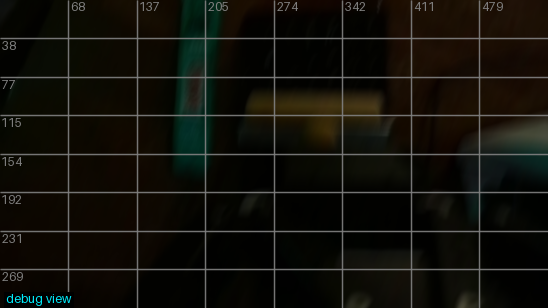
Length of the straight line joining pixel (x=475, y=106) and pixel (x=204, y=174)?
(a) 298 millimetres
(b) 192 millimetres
a
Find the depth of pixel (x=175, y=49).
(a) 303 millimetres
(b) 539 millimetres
a
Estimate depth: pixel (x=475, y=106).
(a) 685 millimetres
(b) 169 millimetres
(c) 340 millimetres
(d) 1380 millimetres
c
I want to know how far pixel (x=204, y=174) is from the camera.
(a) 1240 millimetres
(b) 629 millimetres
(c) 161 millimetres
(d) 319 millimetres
d
